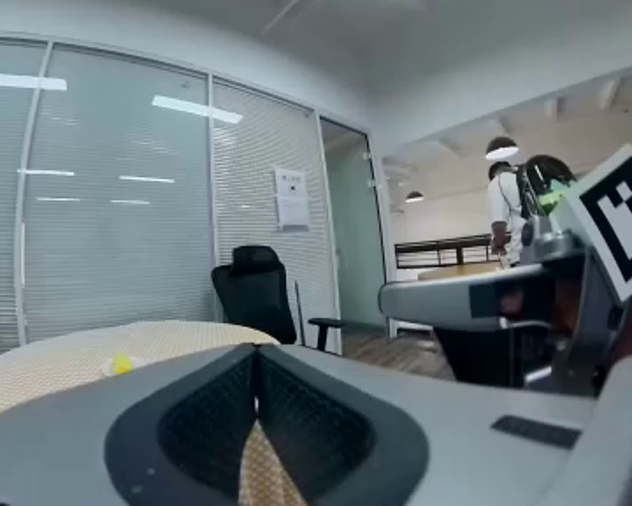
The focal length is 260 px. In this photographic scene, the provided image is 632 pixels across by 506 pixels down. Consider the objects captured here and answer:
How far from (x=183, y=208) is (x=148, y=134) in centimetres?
49.5

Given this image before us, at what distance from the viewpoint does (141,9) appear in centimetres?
109.9

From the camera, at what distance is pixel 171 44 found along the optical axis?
4.219ft

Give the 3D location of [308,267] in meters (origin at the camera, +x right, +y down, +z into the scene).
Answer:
(-0.059, 0.117, 2.100)

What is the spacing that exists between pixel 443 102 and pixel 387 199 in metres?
1.207

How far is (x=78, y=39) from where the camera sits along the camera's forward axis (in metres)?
0.827

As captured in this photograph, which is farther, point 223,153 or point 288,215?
point 288,215

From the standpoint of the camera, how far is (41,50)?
693 mm

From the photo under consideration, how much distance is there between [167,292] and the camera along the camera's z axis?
4.296 ft

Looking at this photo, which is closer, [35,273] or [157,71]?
[35,273]

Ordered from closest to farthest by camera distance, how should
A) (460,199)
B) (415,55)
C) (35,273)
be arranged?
(35,273), (415,55), (460,199)

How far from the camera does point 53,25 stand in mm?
705

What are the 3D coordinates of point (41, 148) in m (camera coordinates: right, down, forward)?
(-1.327, -0.491, 0.792)

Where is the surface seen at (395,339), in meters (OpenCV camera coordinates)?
(0.846, 0.905, 2.818)

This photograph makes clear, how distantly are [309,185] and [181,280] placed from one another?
1.284 meters

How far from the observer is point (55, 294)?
0.877m

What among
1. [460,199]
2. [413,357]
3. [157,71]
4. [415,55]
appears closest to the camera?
[157,71]

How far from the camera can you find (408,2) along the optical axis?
7.263 feet

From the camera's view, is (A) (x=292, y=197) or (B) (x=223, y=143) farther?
(A) (x=292, y=197)

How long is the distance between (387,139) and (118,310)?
3.098m

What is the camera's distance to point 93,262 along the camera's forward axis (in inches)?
40.17

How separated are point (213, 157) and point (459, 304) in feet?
5.520

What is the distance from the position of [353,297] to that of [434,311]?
2910mm
